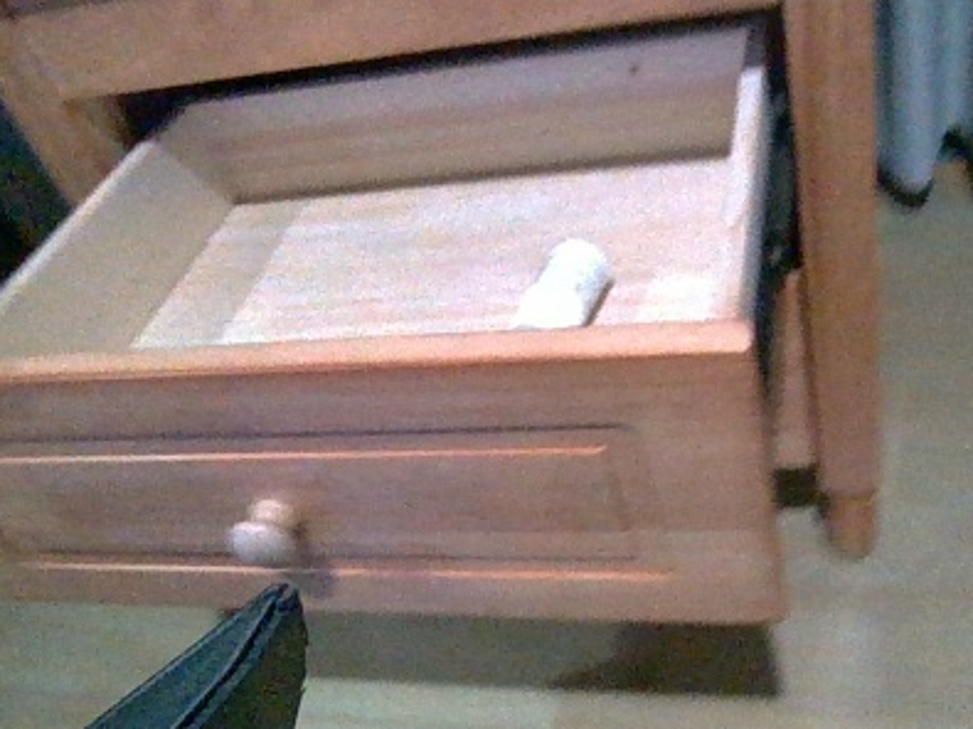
> What's the distance from the claw tips to the round wooden knob in cm? Leave out the unit.
29.0
